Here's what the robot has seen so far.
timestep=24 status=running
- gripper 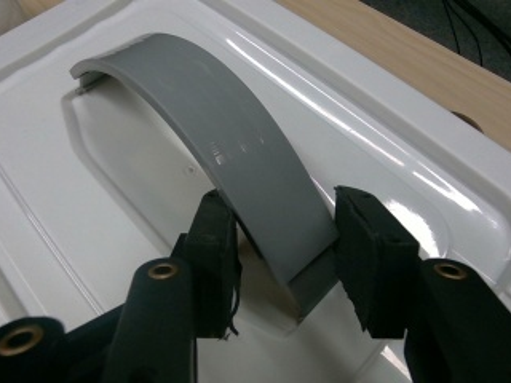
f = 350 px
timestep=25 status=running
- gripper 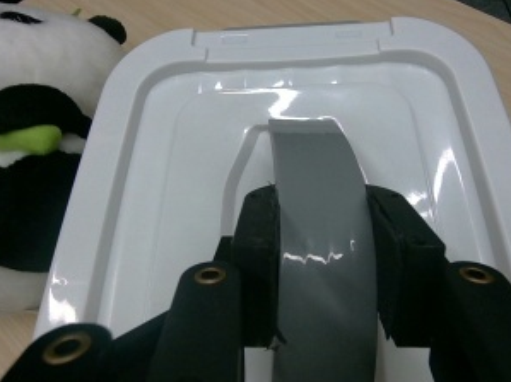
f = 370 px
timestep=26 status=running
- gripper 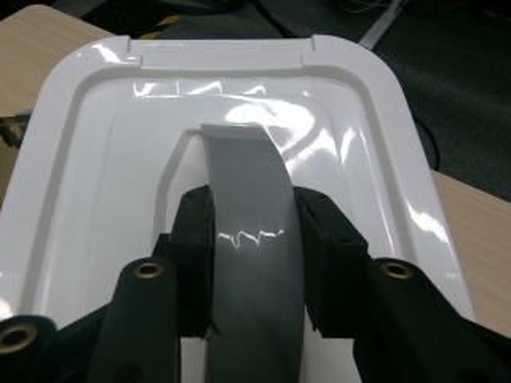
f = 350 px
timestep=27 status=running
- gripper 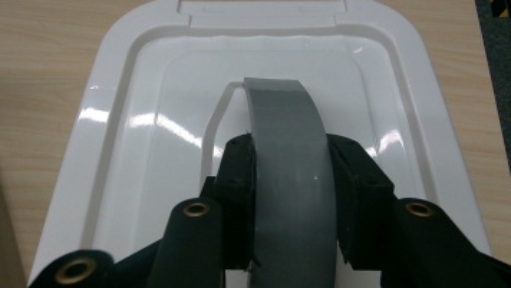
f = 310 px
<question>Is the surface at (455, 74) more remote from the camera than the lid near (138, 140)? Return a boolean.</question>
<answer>true</answer>
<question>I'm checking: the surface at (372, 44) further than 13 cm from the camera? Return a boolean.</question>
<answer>true</answer>
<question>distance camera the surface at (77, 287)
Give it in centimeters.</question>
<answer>5.4</answer>
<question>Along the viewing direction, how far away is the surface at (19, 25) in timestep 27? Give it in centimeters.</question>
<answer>30.2</answer>
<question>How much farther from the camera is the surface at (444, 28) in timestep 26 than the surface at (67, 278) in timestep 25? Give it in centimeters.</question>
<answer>164.1</answer>
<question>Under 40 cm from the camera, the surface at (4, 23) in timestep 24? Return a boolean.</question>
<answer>true</answer>
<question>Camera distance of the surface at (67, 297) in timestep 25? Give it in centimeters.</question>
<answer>16.0</answer>
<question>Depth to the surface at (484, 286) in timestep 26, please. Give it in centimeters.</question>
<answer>35.9</answer>
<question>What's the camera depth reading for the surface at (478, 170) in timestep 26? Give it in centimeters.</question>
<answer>131.7</answer>
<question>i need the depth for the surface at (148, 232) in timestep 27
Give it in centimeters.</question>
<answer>17.9</answer>
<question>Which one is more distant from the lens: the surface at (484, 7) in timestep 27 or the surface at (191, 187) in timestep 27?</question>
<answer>surface at (484, 7) in timestep 27</answer>
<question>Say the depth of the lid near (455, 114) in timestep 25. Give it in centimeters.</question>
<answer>18.9</answer>
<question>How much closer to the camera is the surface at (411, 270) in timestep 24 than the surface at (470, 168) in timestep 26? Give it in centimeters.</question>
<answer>124.1</answer>
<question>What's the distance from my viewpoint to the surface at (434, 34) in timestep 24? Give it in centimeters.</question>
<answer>121.2</answer>
